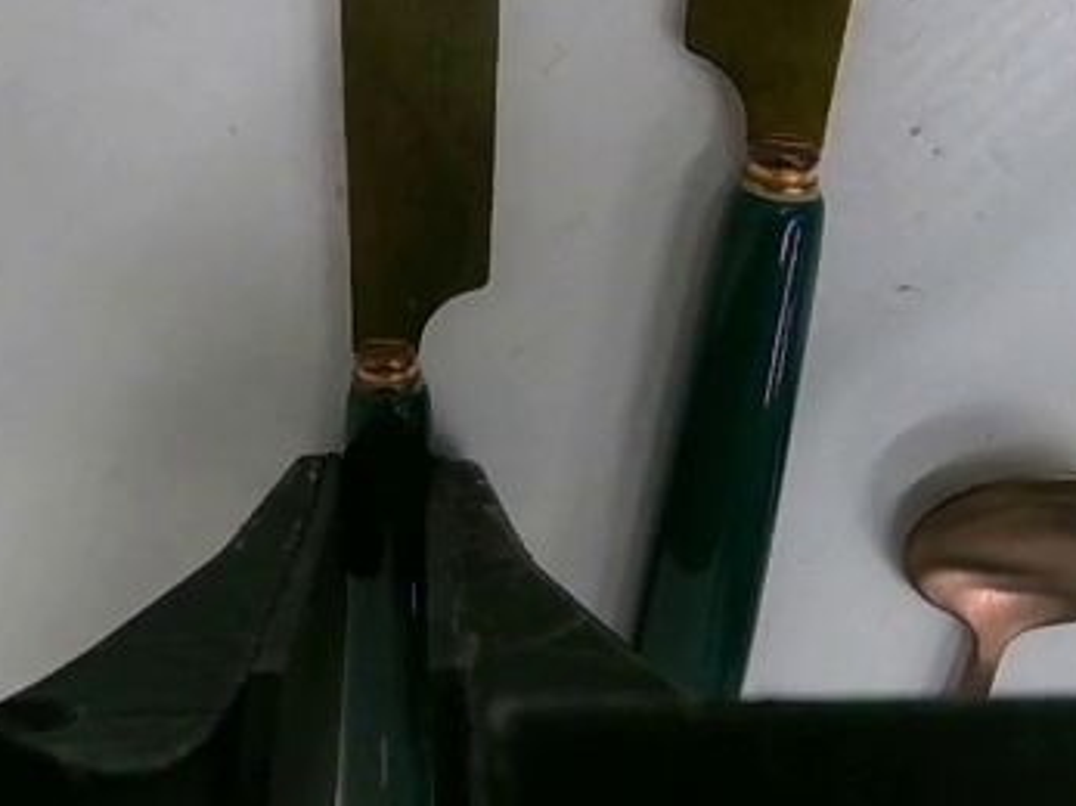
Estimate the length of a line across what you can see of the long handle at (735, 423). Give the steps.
Physical span ~ 1.2 cm
Edge pixels: (682, 412), (788, 434)
Span in pixels = sqrt((788 - 682)**2 + (434 - 412)**2) = 108 px
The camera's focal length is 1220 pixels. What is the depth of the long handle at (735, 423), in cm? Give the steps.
Distance from the camera = focal length * physical span / span in pixels = 1220 * 1.2 / 108 = 13.6 cm
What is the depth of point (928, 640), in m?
0.153
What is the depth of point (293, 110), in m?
0.130
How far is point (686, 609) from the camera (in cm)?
14.7
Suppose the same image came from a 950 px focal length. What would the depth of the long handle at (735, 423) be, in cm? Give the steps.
Distance from the camera = focal length * physical span / span in pixels = 950 * 1.2 / 108 = 10.6 cm
